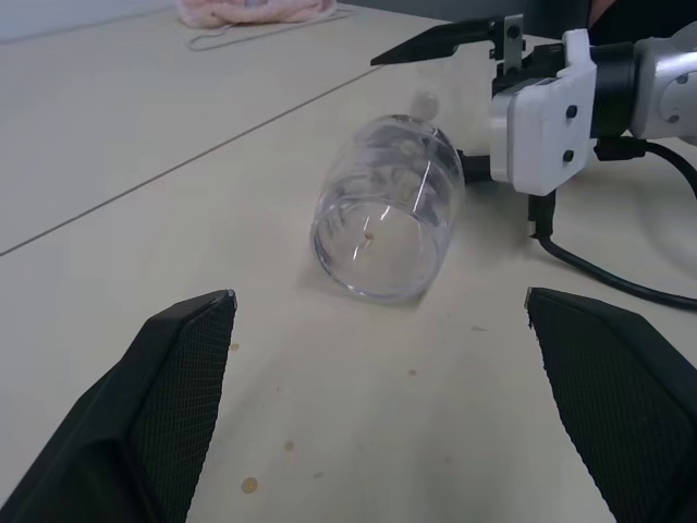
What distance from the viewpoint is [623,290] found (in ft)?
0.708

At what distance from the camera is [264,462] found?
0.153m

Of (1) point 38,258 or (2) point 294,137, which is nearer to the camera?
(1) point 38,258

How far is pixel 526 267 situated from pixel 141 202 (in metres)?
0.232

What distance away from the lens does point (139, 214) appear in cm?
25.9

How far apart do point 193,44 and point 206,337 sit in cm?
54.5

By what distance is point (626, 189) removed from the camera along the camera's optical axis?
285 mm

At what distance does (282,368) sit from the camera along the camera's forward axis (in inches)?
7.14

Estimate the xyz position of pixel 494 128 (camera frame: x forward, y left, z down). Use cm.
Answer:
(19.1, -6.6, -6.1)

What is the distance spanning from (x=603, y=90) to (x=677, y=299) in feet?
0.358

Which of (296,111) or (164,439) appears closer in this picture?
(164,439)

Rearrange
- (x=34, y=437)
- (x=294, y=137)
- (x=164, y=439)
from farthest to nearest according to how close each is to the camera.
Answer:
(x=294, y=137) > (x=34, y=437) > (x=164, y=439)

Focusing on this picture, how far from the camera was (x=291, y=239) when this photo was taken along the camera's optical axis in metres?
0.243

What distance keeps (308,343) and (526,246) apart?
0.447 feet

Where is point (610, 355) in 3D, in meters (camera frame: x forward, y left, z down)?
(0.073, -0.045, 0.016)

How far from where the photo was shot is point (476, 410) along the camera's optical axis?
6.61 inches

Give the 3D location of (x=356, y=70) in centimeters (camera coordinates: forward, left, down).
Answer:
(46.4, -1.0, -21.1)

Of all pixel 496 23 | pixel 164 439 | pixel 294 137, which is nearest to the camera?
pixel 164 439

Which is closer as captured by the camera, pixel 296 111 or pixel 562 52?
pixel 562 52

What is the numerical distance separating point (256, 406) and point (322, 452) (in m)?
0.032

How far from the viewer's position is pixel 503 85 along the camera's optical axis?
0.209 m

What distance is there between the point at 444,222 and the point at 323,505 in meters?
0.130

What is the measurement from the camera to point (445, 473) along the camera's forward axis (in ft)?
0.494
